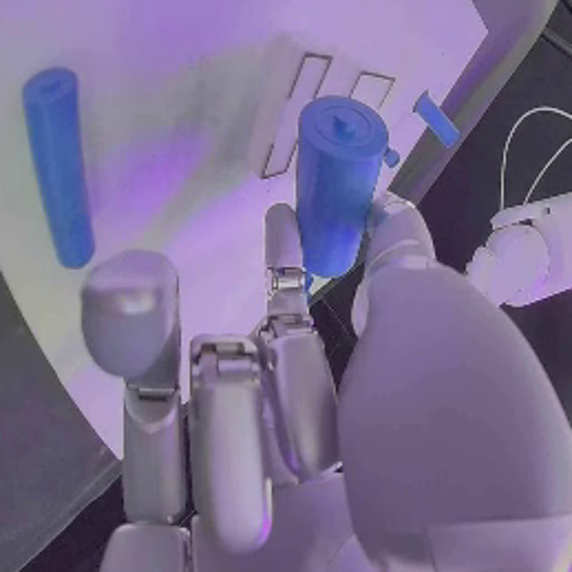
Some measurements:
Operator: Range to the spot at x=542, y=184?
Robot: 52.5 cm
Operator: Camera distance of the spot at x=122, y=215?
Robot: 11.1 cm
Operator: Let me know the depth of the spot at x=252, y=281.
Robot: 25.8 cm
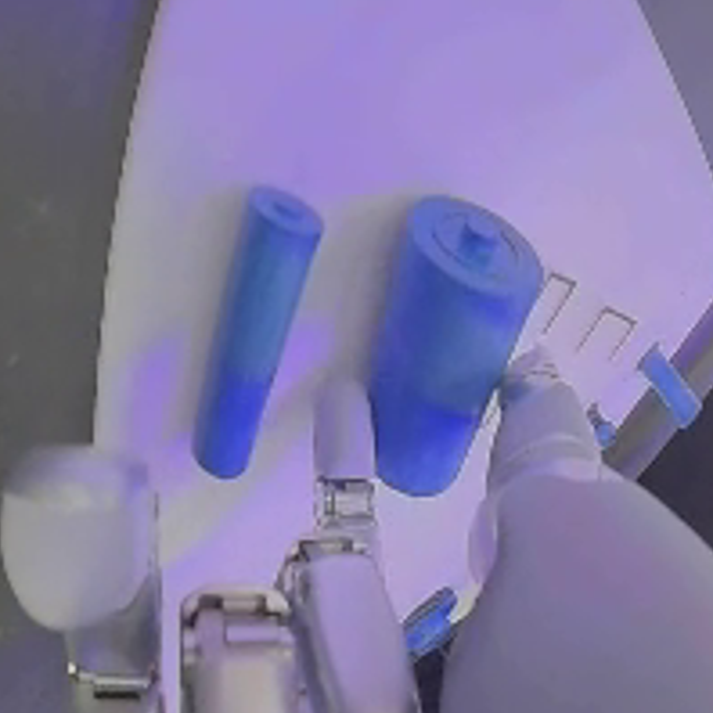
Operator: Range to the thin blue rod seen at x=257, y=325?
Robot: 9.0 cm
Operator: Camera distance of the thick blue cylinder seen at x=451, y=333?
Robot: 10.5 cm
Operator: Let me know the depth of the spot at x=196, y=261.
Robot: 9.2 cm
